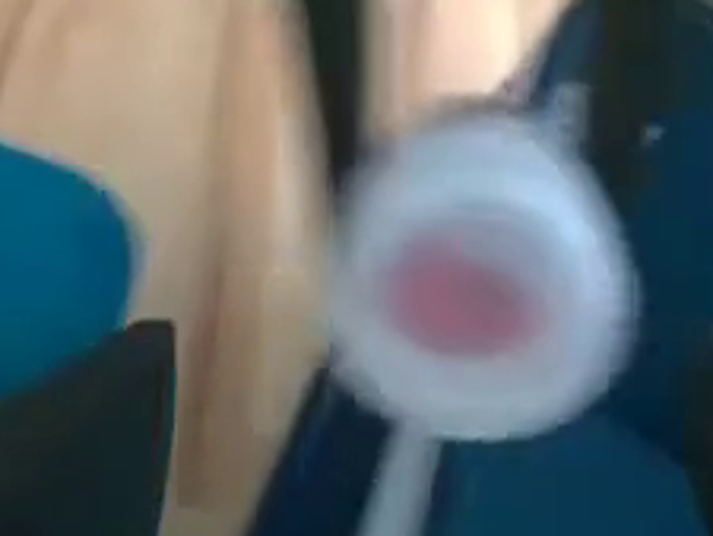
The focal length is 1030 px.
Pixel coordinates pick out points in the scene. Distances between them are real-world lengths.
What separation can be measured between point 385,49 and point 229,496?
20.4 centimetres

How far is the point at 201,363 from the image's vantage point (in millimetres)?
305

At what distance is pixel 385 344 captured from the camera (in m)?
0.110

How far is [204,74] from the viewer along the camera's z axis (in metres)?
0.356

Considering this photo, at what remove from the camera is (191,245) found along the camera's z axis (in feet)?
1.055

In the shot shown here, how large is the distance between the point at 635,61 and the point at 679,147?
198 mm

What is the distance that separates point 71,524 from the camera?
0.075 meters

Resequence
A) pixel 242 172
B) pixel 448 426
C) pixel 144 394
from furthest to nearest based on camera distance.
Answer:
1. pixel 242 172
2. pixel 448 426
3. pixel 144 394

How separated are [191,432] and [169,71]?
128 mm

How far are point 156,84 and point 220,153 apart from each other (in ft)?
0.105

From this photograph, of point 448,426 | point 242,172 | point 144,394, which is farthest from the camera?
point 242,172

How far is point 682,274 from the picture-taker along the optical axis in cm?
34.2

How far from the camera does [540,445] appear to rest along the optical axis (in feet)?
1.184

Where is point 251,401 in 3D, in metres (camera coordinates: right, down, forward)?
(-0.031, 0.039, 0.308)

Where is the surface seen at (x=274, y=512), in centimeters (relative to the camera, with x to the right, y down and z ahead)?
(-2.3, 6.6, 28.5)

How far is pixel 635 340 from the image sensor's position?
36.3 cm

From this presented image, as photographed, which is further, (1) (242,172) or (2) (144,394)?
(1) (242,172)

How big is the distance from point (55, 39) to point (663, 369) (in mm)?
238

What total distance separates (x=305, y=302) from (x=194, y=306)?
4.0 cm

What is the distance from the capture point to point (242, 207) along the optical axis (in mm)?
339

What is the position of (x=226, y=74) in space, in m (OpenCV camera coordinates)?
(-0.047, -0.070, 0.362)
